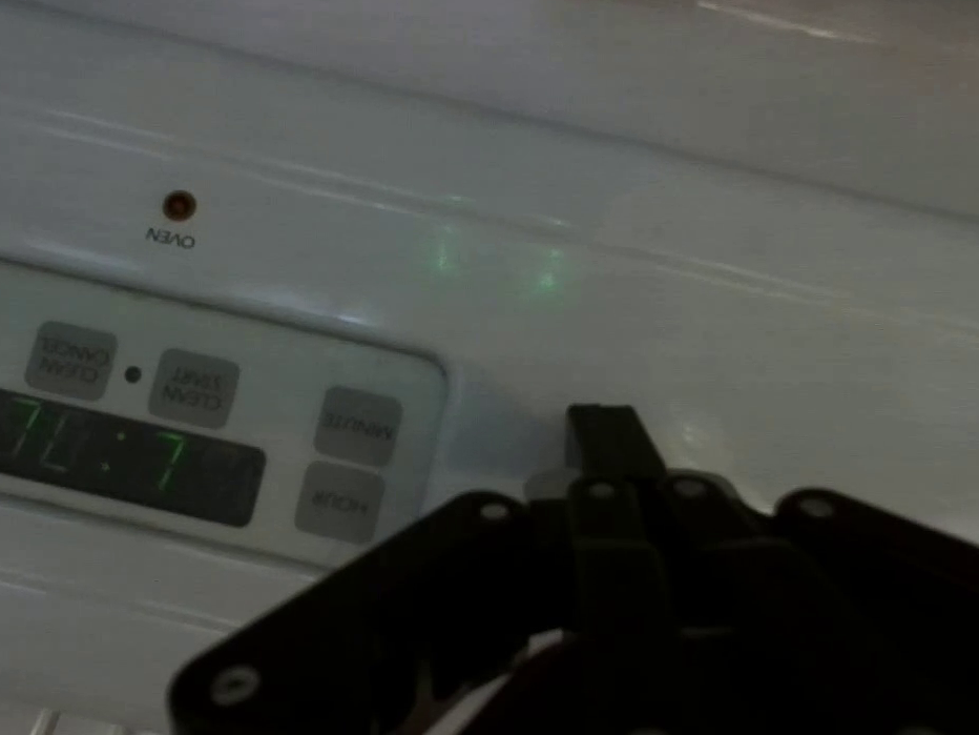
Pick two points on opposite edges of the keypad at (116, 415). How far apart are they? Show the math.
Actual size ≈ 5.3 cm
Edges: (94, 514), (144, 291)
Apparent size = √((144 - 94)² + (514 - 291)²) = 229 px
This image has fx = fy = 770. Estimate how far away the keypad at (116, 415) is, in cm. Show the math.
Distance = focal length × actual size / apparent size = 770 × 5.3 / 229 = 17.8 cm
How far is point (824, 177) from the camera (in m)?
0.26
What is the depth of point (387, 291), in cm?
18.4
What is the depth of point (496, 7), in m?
0.27
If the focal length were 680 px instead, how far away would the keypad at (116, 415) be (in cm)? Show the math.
Distance = focal length × actual size / apparent size = 680 × 5.3 / 229 = 15.7 cm
